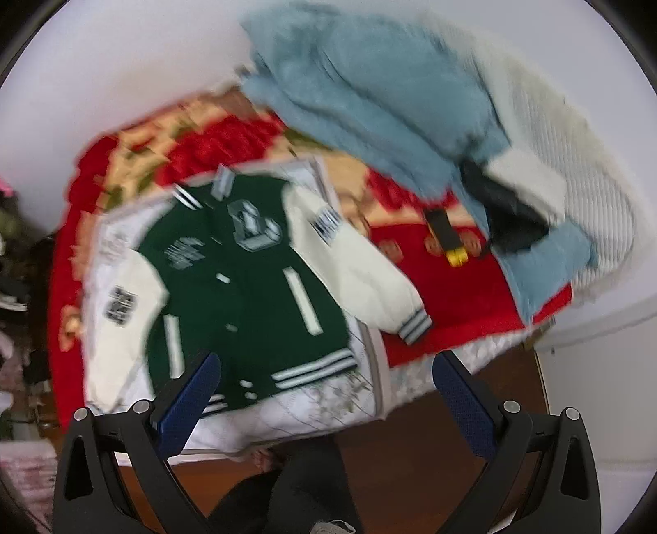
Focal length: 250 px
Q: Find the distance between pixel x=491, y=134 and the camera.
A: 66 centimetres.
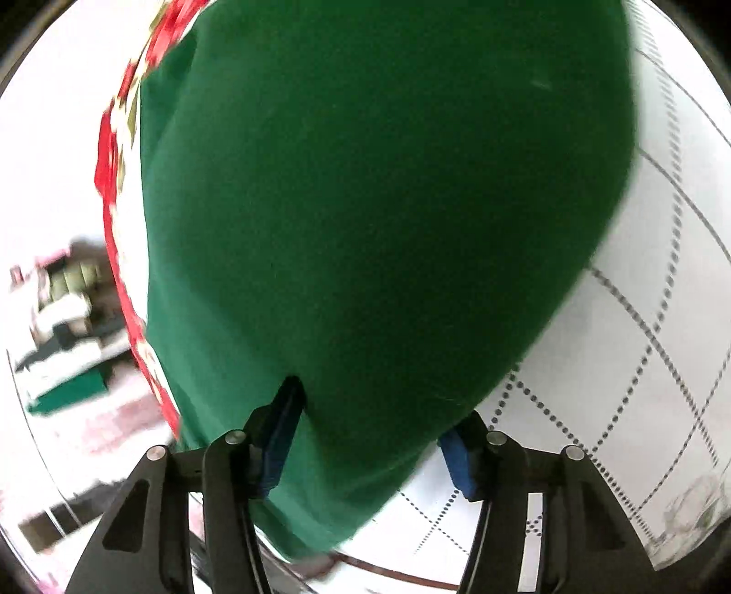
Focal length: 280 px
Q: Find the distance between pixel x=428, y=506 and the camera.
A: 27 centimetres.
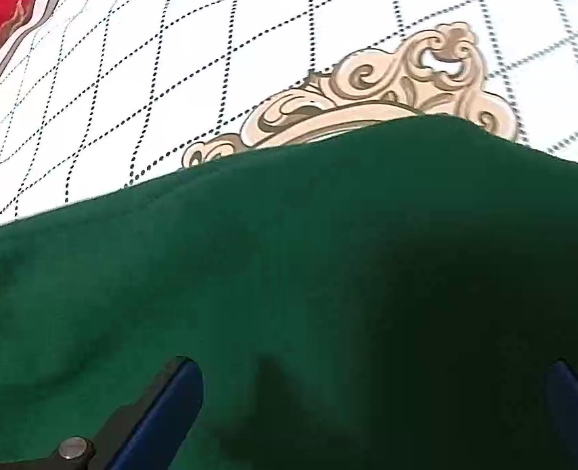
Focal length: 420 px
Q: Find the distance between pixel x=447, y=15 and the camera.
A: 22 centimetres.
